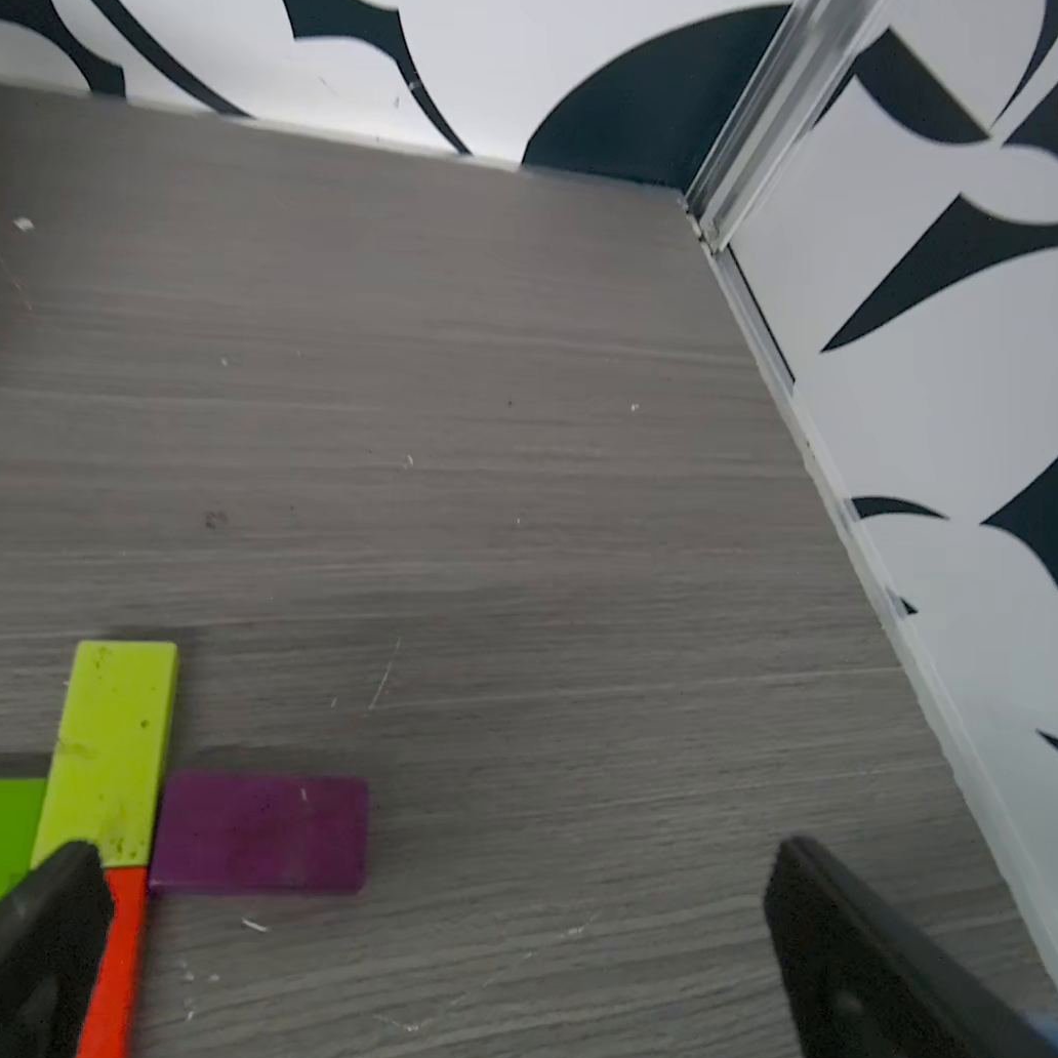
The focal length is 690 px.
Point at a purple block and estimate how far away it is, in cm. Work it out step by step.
Location: (251, 835)
Endpoints: (155, 831), (366, 839)
Apparent size = sqrt((366 - 155)^2 + (839 - 831)^2) = 211 px
Physical size ≈ 5.9 cm
Distance = focal length * physical size / apparent size = 690 * 5.9 / 211 = 19.3 cm
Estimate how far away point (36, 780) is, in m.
0.202
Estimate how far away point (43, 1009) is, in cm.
8.0
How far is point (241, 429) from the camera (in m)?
0.289
